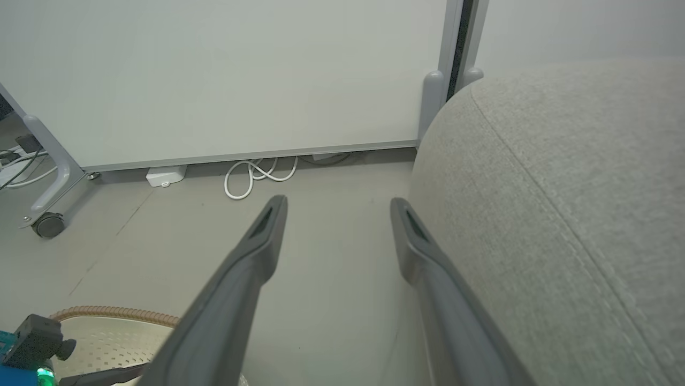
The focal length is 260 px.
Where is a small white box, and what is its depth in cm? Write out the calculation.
Location: (165, 176)
Edge pixels: (146, 177), (184, 175)
Span in the image = √((184 - 146)² + (177 - 175)²) = 38 px
Real span ≈ 10.0 cm
Distance = focal length × real span / span in the image = 260 × 10.0 / 38 = 68.4 cm
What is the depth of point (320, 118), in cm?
60.5
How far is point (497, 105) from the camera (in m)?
0.213
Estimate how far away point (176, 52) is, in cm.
50.5
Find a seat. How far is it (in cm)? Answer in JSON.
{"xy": [562, 188], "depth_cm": 13.7}
